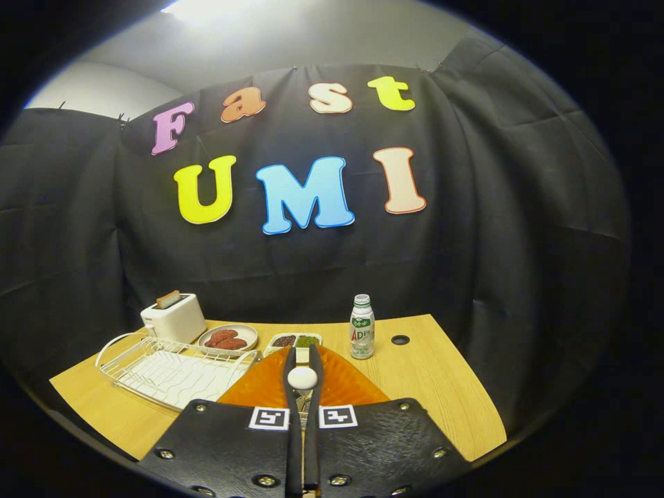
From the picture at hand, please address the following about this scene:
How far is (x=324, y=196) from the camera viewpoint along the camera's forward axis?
80.3 centimetres

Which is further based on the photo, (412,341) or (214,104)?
(214,104)

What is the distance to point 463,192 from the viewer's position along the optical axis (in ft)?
2.491

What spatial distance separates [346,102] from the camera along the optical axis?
75.7 centimetres

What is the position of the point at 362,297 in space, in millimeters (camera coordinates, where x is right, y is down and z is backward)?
(72, 127, -514)

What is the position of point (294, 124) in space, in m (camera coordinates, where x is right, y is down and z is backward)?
(-0.132, -0.568, -0.764)

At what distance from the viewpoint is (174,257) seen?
2.650ft

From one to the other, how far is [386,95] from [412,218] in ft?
2.126

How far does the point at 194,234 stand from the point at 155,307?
393 mm

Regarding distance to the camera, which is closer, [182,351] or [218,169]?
[182,351]

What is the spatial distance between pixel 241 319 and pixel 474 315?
3.161 feet

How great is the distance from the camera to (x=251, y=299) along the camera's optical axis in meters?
0.843

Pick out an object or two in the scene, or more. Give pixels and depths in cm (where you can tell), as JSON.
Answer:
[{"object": "spoon", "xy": [302, 377], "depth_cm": 9.3}, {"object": "small bottle", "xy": [362, 327], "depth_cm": 49.7}, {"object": "white wire dish rack", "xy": [171, 370]}, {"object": "white toaster", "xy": [173, 318], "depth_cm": 52.9}, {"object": "orange ribbed plate", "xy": [261, 389], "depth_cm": 8.0}]

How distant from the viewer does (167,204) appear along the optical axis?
0.778 metres

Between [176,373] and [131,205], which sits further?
[131,205]

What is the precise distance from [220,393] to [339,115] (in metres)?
1.104

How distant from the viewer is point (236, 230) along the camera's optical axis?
2.653 feet

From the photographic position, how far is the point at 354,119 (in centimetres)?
76.7
